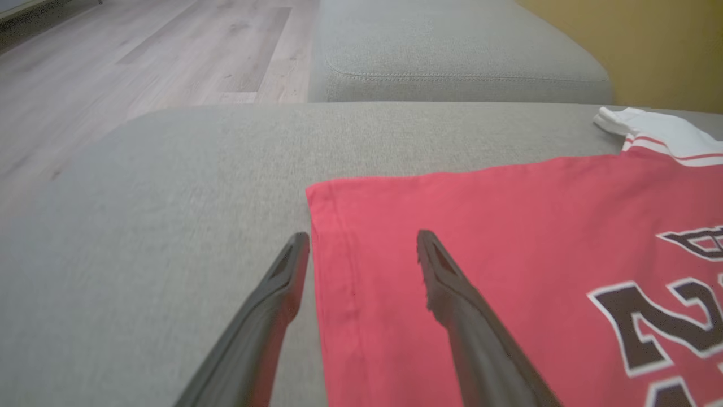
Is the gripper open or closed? The gripper is open.
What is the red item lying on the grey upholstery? A jersey-style shirt
Which is more close to camera, the garment at [508, 238] or the surface at [129, 91]? the garment at [508, 238]
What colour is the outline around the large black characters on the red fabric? The black characters are outlined in white.
